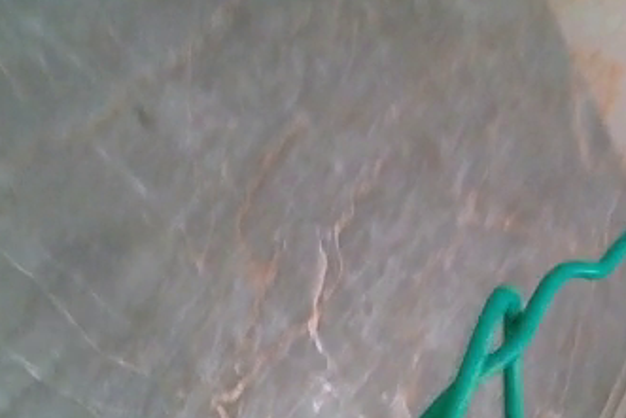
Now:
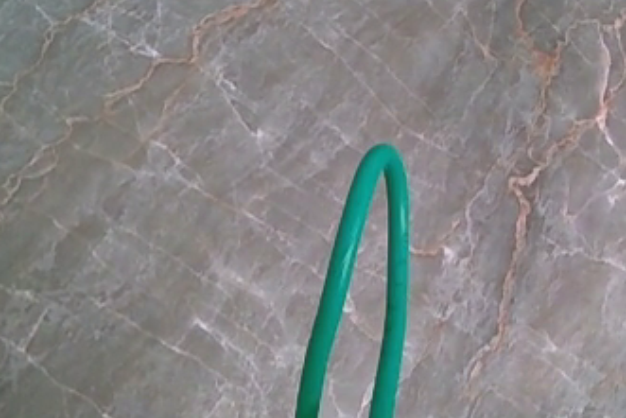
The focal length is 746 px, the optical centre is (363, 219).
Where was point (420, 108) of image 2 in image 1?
[123, 331]
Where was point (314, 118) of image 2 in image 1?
[0, 352]
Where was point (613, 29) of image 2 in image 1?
[332, 234]
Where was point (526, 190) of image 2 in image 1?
[229, 406]
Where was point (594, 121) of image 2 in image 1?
[305, 329]
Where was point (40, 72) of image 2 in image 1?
out of view
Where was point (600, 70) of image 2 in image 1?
[316, 276]
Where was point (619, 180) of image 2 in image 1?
[325, 386]
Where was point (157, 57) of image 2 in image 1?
out of view
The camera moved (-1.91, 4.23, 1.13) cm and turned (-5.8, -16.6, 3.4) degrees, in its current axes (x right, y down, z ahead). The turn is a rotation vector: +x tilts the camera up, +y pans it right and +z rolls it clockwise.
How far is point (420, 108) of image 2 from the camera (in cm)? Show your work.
Match in image 1: (123, 331)
Lens distortion: small
Corrected for the turn = (123, 331) rotated by (5.8, 16.6, -3.4) degrees = (353, 258)
Shift in y = 258 − 108 = 150 px
Pixels from centre = 258 − 219 = 39 px
Depth = (focal length × move down − pixels from centre × move ahead) / shift = (746 × 4.23 − 39 × 1.13) / 150 = (3155.58 − 44.07) / 150 = 3111.51 / 150 = 20.7 cm
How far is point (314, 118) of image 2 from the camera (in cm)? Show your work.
Match in image 1: (0, 352)
Lens distortion: small
Corrected for the turn = (0, 352) rotated by (5.8, 16.6, -3.4) degrees = (248, 280)
Shift in y = 280 − 118 = 162 px
Pixels from centre = 280 − 219 = 61 px
Depth = (focal length × move down − pixels from centre × move ahead) / shift = (746 × 4.23 − 61 × 1.13) / 162 = (3155.58 − 68.93) / 162 = 3086.65 / 162 = 19.1 cm
